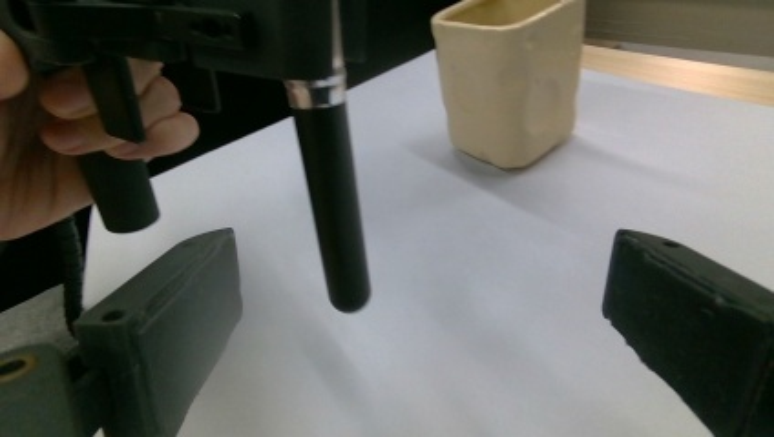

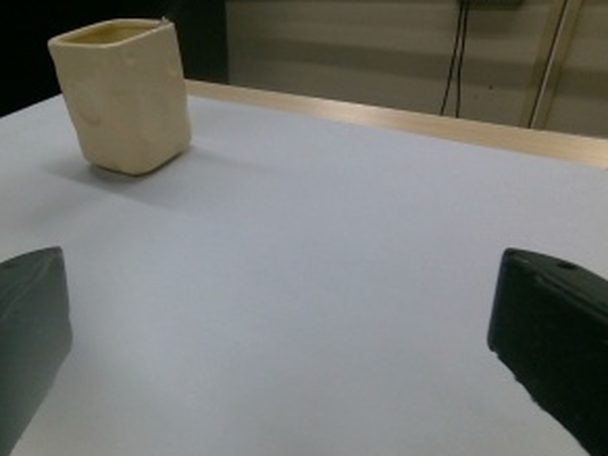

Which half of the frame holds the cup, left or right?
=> Left
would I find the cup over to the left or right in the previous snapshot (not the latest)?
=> Right
